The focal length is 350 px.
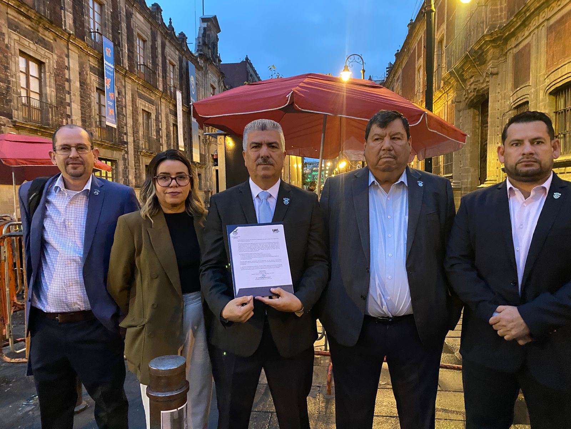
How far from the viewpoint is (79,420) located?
3.21 meters

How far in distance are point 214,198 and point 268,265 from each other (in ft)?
2.12

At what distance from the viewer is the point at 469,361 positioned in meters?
2.27

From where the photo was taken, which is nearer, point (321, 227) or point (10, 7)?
point (321, 227)

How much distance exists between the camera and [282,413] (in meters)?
2.31

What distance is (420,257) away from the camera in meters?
2.27

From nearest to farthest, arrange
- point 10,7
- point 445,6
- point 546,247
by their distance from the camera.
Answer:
1. point 546,247
2. point 10,7
3. point 445,6

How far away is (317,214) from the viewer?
239 centimetres

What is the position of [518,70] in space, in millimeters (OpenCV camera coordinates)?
(7442, -4591, 11078)

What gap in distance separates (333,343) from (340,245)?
0.70 meters

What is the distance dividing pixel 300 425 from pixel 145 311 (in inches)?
51.5

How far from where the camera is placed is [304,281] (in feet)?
7.38

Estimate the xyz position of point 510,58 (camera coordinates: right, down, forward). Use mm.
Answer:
(7463, -5163, 11516)

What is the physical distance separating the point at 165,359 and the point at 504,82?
550 inches

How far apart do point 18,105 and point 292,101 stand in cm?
1598

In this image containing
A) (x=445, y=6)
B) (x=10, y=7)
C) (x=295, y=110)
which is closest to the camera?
(x=295, y=110)

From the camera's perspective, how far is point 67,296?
2506 millimetres

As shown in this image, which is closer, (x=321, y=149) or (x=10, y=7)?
(x=321, y=149)

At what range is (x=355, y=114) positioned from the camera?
11.1 ft

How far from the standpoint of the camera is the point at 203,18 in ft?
117

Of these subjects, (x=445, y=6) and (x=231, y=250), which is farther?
(x=445, y=6)

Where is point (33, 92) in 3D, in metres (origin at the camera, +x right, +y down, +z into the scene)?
(-11.28, -5.45, 15.49)

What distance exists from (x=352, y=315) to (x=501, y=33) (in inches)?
524
